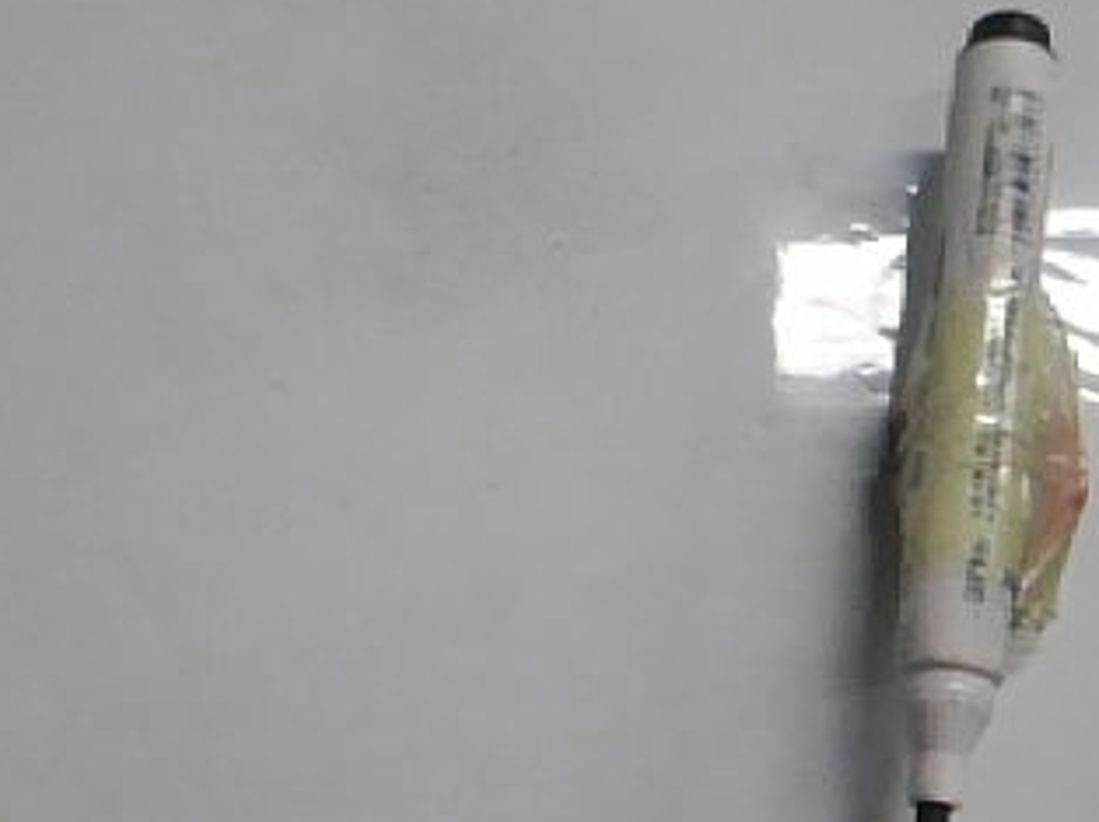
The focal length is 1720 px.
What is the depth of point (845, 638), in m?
0.270
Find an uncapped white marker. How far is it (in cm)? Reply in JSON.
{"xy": [981, 428], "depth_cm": 24.9}
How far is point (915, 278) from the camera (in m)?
0.277
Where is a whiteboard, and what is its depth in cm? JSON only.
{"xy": [148, 564], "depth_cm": 27.0}
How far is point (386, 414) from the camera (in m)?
0.279
